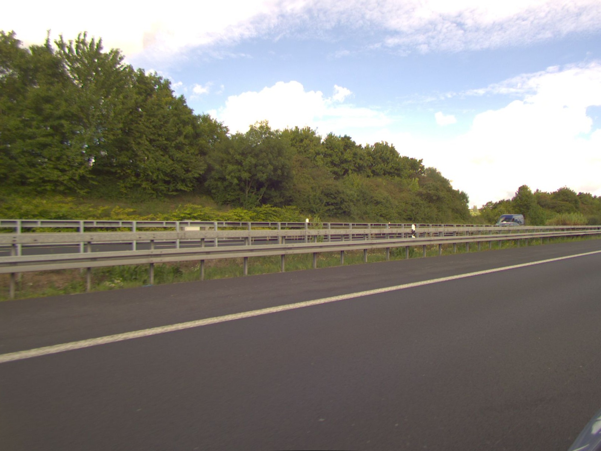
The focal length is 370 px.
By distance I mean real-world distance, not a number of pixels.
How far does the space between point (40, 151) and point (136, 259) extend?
2344 cm

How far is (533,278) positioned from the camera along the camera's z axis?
9.44 meters

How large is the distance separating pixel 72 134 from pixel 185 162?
27.7 ft

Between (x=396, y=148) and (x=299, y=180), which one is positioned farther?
(x=396, y=148)

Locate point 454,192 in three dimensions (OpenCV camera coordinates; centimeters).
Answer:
(2649, -542, 6288)

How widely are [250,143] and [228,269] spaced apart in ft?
77.2

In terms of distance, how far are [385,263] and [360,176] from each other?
131 feet

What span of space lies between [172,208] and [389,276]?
26.4 metres

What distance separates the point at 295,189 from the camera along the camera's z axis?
131ft

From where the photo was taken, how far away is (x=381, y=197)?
46702mm

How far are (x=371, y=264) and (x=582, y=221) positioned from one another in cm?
2858

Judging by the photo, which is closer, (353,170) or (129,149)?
(129,149)

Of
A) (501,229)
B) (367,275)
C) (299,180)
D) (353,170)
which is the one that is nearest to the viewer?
(367,275)

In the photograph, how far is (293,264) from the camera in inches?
488

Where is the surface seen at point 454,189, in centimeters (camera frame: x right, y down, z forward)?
(2676, -592, 6359)

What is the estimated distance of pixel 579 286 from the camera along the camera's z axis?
8288 mm

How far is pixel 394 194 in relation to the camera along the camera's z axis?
50749 millimetres

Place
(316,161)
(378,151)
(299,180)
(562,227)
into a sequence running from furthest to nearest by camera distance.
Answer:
(378,151), (316,161), (299,180), (562,227)

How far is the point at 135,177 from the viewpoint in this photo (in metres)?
31.5

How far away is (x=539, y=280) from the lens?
9102mm

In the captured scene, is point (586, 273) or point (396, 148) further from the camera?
point (396, 148)

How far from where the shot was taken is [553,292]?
302 inches

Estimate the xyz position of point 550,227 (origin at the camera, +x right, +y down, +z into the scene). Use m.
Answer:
(18.42, 0.16, 26.67)
